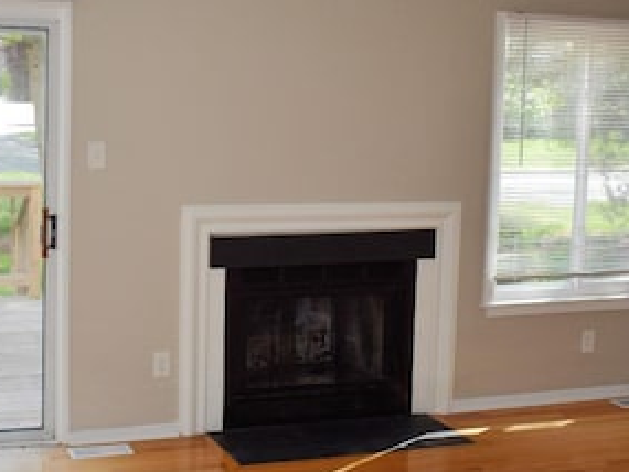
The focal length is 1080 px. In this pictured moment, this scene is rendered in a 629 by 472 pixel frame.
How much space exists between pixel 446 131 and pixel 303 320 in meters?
1.12

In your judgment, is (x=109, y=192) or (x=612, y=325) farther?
(x=612, y=325)

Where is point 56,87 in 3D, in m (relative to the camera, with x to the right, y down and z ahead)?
(-1.09, -0.63, 4.46)

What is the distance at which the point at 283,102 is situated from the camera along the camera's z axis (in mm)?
4806

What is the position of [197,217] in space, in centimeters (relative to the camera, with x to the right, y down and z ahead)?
(-51, -8, 470)

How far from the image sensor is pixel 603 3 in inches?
215

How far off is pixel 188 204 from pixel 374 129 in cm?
95

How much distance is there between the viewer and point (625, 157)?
563 centimetres

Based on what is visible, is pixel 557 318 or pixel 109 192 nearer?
pixel 109 192

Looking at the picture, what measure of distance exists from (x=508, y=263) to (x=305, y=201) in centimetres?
115

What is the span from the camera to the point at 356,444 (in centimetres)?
482

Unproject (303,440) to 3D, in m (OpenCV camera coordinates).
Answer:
(-0.05, 0.90, 4.83)

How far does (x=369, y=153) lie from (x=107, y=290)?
1.37 meters

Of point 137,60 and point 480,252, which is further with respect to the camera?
point 480,252

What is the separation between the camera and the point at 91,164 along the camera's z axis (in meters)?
4.48

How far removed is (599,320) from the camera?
224 inches

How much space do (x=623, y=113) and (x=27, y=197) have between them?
2.99 m

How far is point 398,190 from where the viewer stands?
201 inches

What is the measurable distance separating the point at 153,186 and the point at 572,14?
226 centimetres

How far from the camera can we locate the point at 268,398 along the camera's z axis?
5036 millimetres

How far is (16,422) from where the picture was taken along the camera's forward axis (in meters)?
4.65
